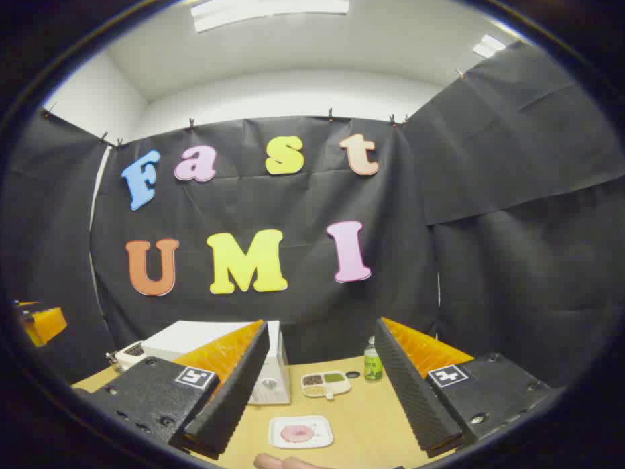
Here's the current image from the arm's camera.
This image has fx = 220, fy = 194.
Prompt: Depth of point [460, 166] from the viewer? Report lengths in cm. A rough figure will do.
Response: 70

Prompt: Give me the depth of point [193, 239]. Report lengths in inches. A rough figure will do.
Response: 33

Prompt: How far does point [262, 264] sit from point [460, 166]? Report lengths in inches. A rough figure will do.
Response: 38

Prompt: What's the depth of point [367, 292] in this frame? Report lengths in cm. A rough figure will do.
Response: 88

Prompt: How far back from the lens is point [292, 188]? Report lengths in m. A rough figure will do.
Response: 0.93

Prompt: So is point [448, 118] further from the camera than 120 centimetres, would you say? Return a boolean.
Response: false

